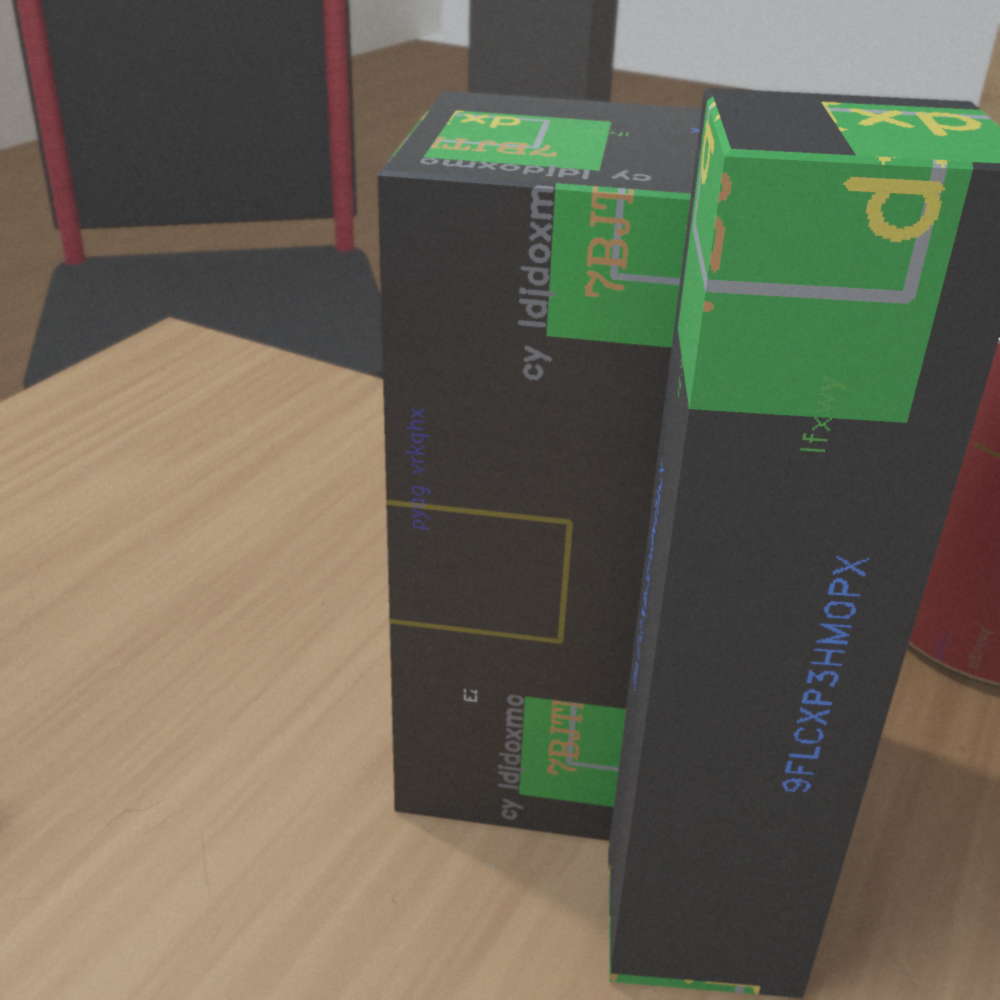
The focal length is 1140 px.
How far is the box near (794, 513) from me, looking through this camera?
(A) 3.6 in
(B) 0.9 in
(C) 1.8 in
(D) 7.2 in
D
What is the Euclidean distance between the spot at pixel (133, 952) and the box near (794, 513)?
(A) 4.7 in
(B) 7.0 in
B
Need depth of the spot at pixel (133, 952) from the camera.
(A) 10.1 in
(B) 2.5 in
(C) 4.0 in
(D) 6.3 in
A
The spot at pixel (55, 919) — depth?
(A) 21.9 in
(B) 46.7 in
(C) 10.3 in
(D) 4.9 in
C
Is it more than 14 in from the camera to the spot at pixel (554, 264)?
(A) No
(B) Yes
A
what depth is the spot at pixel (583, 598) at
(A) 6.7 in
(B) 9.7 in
B
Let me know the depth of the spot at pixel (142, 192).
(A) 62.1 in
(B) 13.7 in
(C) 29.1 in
A
